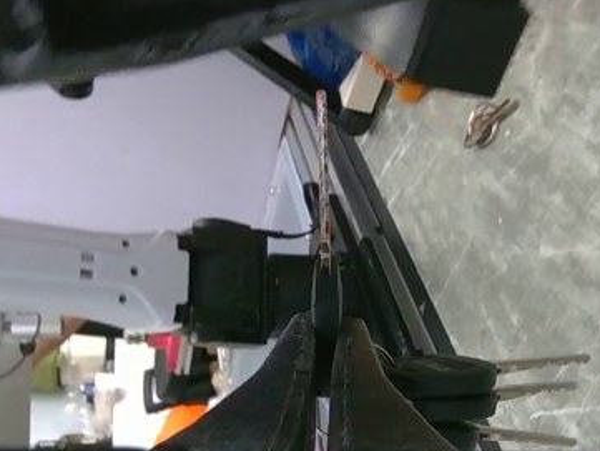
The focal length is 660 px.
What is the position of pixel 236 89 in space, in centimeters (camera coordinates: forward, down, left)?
(73.5, -15.0, 6.8)

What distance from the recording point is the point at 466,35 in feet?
0.356

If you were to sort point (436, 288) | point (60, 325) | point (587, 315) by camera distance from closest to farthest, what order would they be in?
1. point (587, 315)
2. point (436, 288)
3. point (60, 325)

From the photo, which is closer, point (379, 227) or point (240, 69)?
point (379, 227)

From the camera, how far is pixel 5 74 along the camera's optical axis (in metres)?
0.074

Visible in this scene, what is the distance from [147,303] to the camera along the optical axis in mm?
425

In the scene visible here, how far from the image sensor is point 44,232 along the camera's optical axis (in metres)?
0.398

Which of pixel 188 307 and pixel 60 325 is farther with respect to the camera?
pixel 60 325

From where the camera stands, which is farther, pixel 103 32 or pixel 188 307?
pixel 188 307

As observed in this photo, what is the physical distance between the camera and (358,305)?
19.00 inches

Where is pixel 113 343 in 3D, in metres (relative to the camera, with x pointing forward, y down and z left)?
(3.130, 0.556, 0.869)

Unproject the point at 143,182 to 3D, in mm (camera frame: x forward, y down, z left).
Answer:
(778, -49, 180)

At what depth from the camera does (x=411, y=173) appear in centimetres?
43.8

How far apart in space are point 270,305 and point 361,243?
88 millimetres

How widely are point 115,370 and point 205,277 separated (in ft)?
8.842

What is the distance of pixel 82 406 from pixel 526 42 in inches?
119.99

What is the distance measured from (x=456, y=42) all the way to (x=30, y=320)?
929mm

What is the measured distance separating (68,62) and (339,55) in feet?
1.354

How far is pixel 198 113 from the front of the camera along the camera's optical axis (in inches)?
29.29

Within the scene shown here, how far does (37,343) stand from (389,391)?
96.7 cm

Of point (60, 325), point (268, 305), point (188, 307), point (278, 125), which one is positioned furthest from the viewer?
point (60, 325)

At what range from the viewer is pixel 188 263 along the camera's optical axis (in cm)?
44.4

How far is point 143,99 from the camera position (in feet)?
2.365
